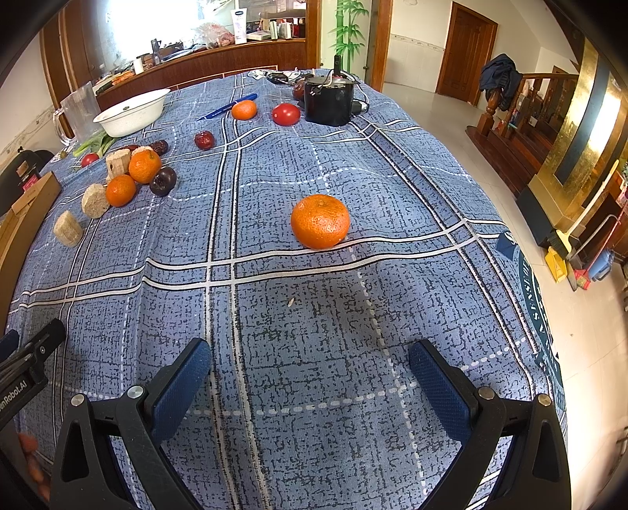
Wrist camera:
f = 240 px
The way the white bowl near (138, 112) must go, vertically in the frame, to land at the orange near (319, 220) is down.
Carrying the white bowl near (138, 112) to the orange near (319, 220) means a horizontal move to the right in the frame.
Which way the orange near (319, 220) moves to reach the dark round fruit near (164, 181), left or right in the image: left.
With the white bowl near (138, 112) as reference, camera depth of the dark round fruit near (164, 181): closer.
